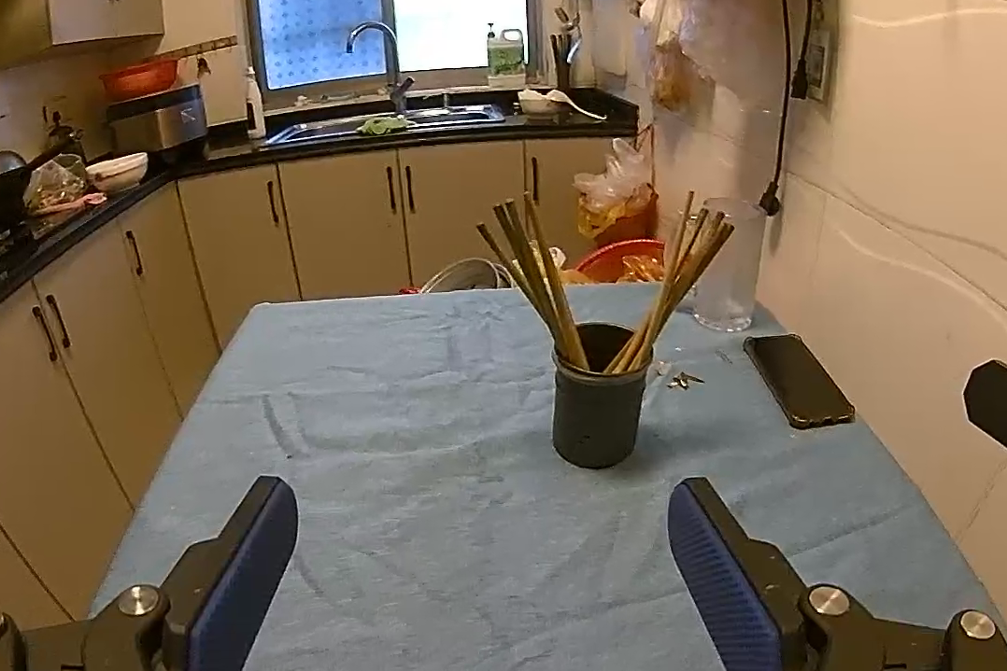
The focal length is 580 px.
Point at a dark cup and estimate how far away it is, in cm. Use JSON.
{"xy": [596, 411], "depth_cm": 44.6}
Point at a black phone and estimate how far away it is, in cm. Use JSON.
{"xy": [808, 398], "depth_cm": 52.0}
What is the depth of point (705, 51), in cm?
76.4
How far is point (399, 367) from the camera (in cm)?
62.5
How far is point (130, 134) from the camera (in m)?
1.46
